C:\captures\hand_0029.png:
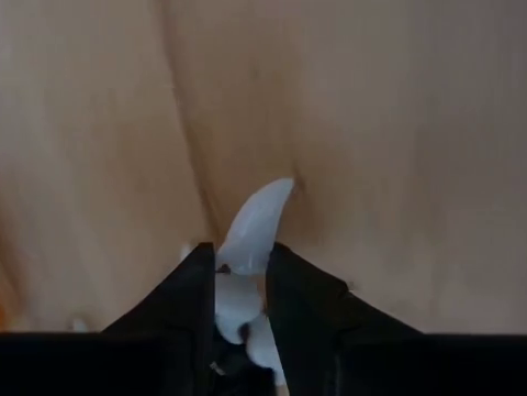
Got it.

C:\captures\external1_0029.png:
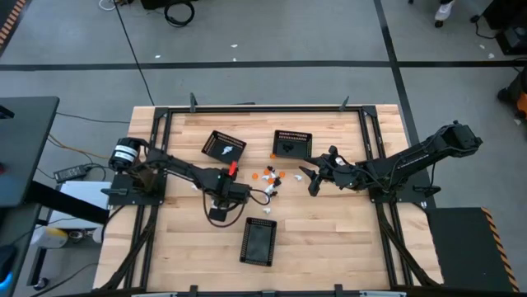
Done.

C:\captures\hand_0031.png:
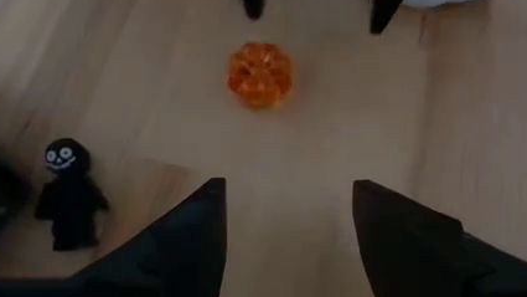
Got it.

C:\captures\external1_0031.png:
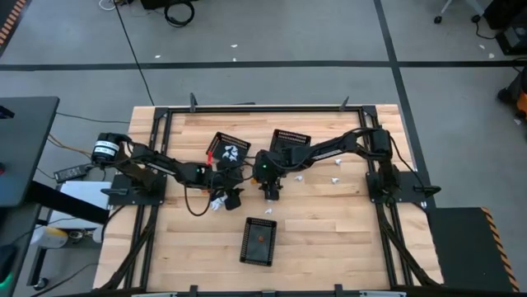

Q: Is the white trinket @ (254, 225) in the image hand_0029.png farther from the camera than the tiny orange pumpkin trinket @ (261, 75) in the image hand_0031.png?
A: no
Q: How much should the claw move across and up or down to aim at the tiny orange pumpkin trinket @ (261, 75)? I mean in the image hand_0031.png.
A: 0 in to the left, then 1 in up
